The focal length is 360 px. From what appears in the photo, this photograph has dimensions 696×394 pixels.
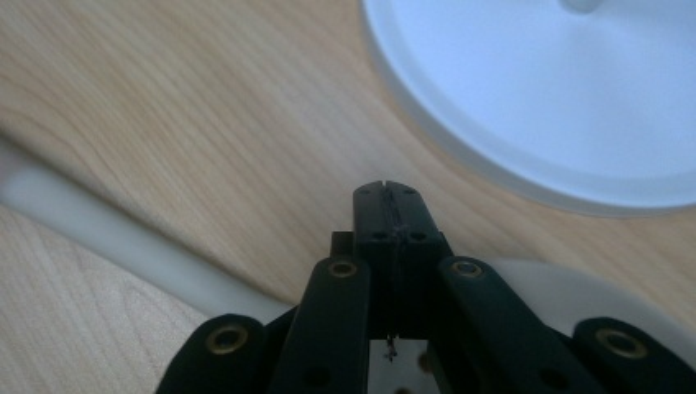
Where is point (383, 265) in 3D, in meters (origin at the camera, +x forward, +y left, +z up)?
(0.080, -0.008, -0.015)

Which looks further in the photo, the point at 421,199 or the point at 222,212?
the point at 222,212

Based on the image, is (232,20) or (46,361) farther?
(232,20)

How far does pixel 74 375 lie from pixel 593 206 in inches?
7.43

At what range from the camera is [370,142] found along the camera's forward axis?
14.5 centimetres

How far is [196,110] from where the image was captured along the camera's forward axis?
0.467 ft

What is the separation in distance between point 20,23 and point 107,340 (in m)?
0.137

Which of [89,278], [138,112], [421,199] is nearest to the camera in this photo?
[421,199]

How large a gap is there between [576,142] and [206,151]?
0.148 metres

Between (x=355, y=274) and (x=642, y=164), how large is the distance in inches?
5.55

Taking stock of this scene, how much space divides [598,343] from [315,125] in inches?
4.57

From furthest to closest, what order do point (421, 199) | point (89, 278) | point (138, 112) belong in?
point (138, 112) → point (89, 278) → point (421, 199)

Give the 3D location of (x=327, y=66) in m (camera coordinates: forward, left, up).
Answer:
(0.155, 0.009, 0.057)

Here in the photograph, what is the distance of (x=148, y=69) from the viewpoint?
147mm

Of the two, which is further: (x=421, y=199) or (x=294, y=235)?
(x=294, y=235)

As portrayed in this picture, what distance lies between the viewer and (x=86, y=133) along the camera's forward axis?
0.442 feet

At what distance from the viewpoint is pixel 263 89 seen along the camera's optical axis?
0.487 ft

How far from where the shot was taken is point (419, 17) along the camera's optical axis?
0.155 meters

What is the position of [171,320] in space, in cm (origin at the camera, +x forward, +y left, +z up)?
(11.6, 5.8, -4.1)

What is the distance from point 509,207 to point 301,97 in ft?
0.314

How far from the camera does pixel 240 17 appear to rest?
0.525 ft

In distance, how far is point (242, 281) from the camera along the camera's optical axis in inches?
4.84

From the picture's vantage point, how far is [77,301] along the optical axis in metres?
0.116
